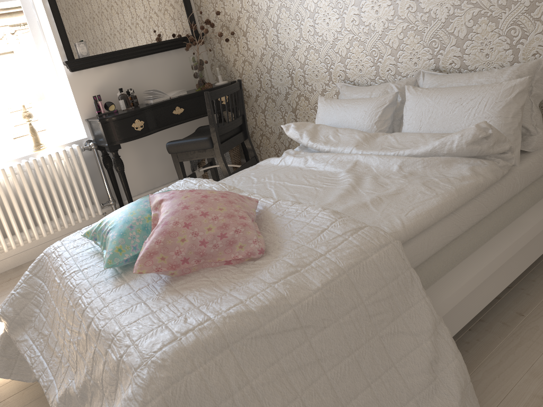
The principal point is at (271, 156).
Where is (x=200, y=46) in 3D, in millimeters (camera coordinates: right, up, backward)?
(-589, 909, -3863)

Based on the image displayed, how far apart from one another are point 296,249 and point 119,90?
267 centimetres

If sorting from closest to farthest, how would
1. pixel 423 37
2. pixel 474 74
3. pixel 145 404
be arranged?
pixel 145 404, pixel 474 74, pixel 423 37

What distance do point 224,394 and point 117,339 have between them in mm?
291

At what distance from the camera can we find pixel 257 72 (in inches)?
134

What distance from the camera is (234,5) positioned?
337cm

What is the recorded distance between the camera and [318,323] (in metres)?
1.06

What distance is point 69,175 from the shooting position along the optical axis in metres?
3.22

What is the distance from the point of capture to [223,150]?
2937 mm

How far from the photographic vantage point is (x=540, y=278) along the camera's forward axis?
173 cm

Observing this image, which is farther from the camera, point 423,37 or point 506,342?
point 423,37

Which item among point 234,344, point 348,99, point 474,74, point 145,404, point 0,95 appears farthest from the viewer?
point 0,95

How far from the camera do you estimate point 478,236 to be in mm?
1497

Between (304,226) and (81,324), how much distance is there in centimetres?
66

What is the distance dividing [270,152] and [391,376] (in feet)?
8.57

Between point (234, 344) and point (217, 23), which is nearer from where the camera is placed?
point (234, 344)

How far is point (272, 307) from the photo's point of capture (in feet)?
3.41

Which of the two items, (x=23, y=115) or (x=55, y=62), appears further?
(x=55, y=62)

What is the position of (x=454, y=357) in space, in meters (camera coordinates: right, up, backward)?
(0.45, -0.49, -1.14)

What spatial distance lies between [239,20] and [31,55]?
5.01 feet

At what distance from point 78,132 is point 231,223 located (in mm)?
2652

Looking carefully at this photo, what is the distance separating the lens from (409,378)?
3.59ft

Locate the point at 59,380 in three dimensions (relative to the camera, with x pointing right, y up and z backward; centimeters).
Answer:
(-62, -65, -136)
